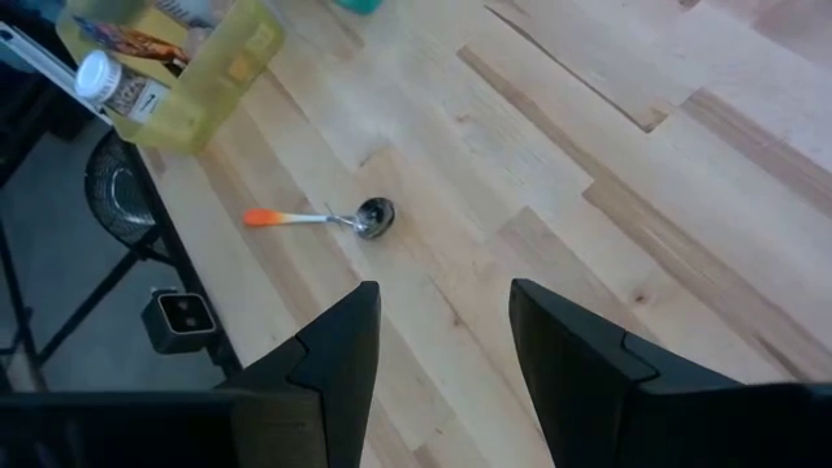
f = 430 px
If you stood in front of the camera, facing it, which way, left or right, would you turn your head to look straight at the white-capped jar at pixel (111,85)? right
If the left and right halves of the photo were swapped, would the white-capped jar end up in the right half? yes
